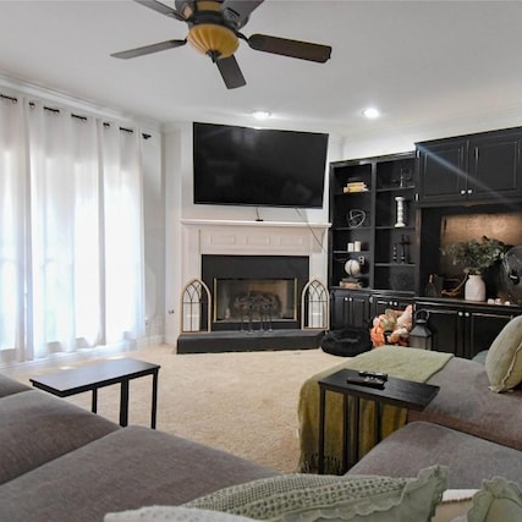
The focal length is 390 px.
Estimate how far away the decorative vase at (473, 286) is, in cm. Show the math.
Opposite edges: (475, 274), (475, 302)
Physical size ≈ 29.3 cm
Size in pixels = 302 - 274 = 28 px
Distance from the camera = focal length · physical size / size in pixels = 390 · 29.3 / 28 = 408.1 cm
